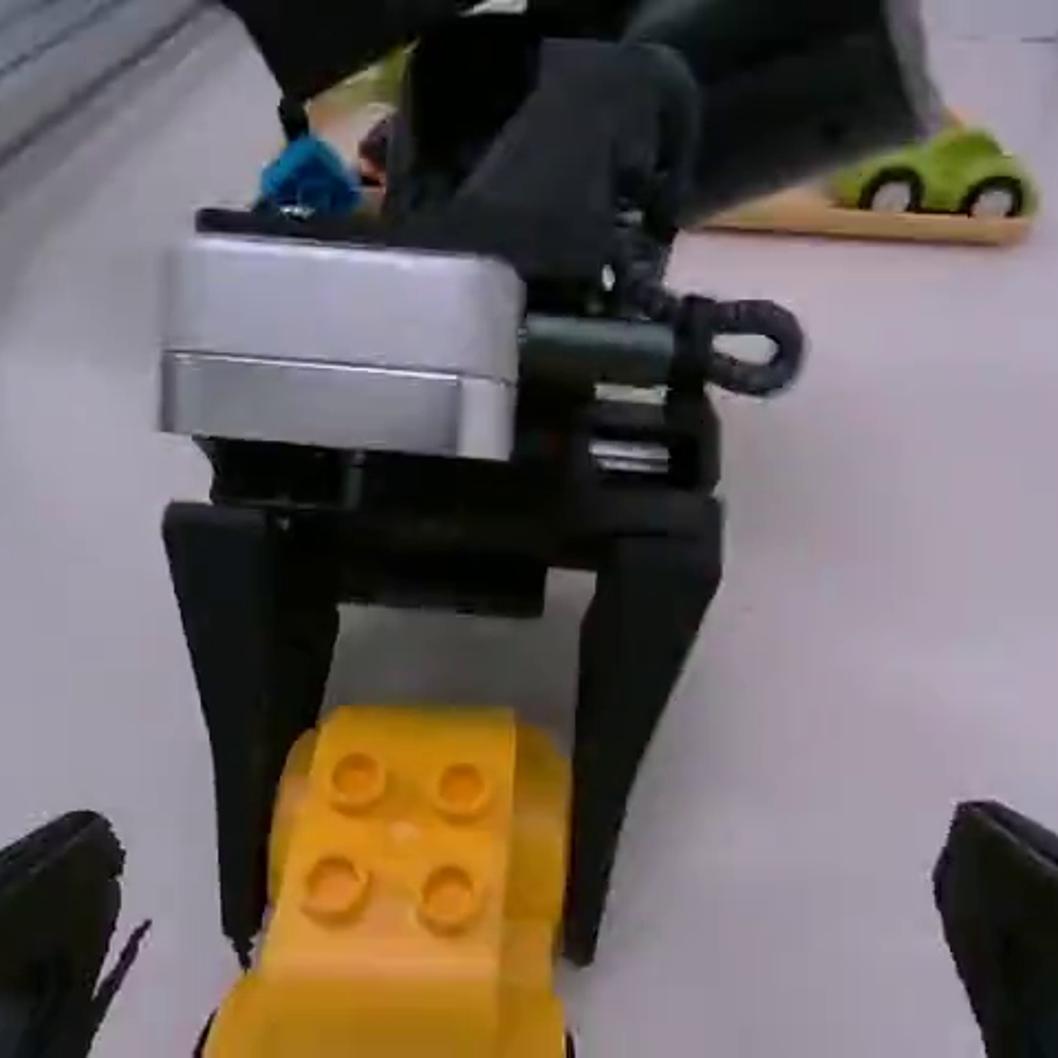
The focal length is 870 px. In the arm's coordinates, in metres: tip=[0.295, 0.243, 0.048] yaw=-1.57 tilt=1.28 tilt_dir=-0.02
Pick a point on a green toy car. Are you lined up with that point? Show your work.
Green toy car: at (935, 179)
Going straight down, the gripper lands at: (516, 1011)
Offset right in the picture ≈ 0.196 m
Offset up in the picture ≈ 0.373 m
Picture right, in the arm's axes = (cos(yaw), sin(yaw)) = (cos(-1.57), sin(-1.57)) = (0.001, -1.000)
Picture up, in the arm's axes = (-sin(yaw), cos(yaw)) = (1.000, 0.001)
Move = offset right × picture right + offset up × picture up = 0.196 × (0.001, -1.000) + 0.373 × (1.000, 0.001) = (0.373, -0.196) m
Goal = tip + move = (0.295, 0.243) + (0.373, -0.196) = (0.668, 0.047) m
Distance to move = √(0.373² + (-0.196)²) = 0.421 m
Lined up (within 0.02 m)? 0.421 ≥ 0.02, so no
